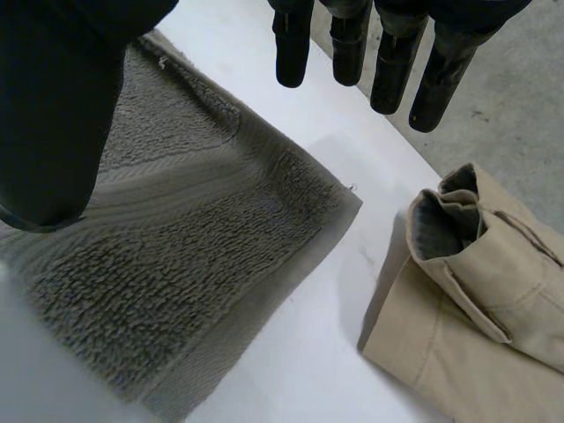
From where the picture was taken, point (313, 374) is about 18.6 centimeters away.
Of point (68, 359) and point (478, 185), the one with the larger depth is point (478, 185).
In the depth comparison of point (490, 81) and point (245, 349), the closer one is point (245, 349).
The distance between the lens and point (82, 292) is 13.9 centimeters.
